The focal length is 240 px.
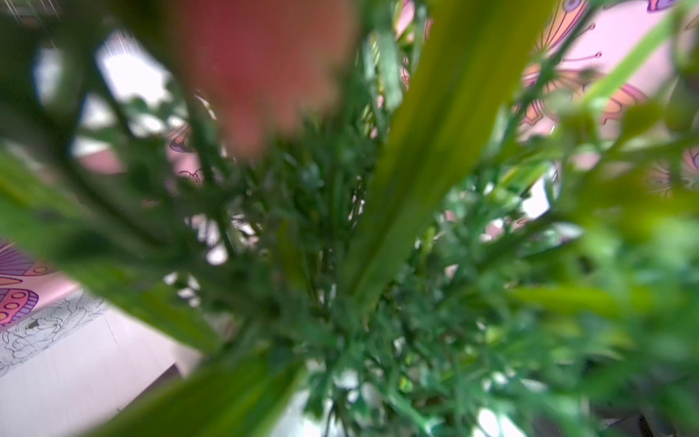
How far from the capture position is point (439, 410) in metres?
0.09

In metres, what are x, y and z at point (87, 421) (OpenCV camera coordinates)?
(-0.259, 0.202, 0.253)

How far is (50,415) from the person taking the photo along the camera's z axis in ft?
0.84

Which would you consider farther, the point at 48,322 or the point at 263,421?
the point at 48,322

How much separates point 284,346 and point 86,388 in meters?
0.36

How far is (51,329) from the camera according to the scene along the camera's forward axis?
15.39 inches

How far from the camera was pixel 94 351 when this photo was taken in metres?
0.30

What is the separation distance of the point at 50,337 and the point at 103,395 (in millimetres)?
220

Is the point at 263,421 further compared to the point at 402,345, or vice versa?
the point at 402,345

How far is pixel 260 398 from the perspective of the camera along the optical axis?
0.06 m

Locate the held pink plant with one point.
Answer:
[378,264]

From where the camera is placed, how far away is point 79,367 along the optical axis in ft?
0.94

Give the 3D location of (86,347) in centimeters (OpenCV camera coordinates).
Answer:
(-31.3, 15.6, 30.5)

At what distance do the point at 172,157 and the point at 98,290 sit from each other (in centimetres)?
3.8

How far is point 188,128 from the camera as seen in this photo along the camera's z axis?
0.191 feet
